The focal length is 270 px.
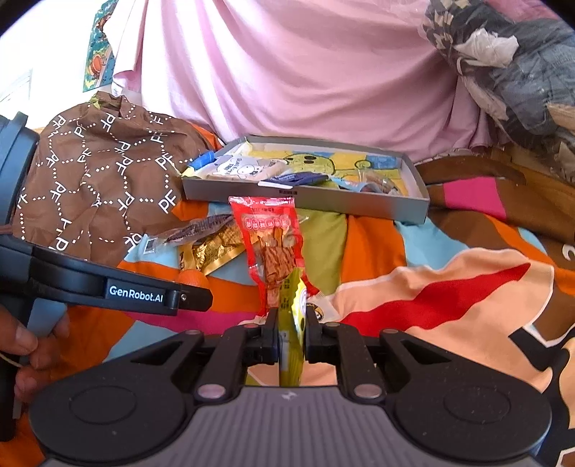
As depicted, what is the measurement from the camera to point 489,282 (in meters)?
0.20

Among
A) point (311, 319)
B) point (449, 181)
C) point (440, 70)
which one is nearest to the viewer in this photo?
point (311, 319)

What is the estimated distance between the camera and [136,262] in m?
0.29

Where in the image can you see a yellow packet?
(291, 323)

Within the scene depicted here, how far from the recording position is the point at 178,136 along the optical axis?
1.325 feet

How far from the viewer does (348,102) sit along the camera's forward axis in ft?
1.63

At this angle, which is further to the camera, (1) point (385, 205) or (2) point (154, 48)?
(2) point (154, 48)

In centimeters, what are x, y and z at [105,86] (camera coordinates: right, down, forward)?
(-60.0, -52.8, 58.6)

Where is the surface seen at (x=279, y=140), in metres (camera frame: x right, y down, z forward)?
(-0.025, -0.235, 0.545)

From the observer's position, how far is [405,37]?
0.43 metres

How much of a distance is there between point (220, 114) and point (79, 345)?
528 mm

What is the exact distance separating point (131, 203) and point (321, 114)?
1.340ft

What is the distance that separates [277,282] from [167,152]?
31.0 cm

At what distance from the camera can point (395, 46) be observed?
1.482ft

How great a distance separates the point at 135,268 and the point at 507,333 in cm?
38.4

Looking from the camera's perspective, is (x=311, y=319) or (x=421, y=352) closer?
(x=421, y=352)

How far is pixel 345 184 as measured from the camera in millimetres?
331

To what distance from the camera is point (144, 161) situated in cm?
36.3
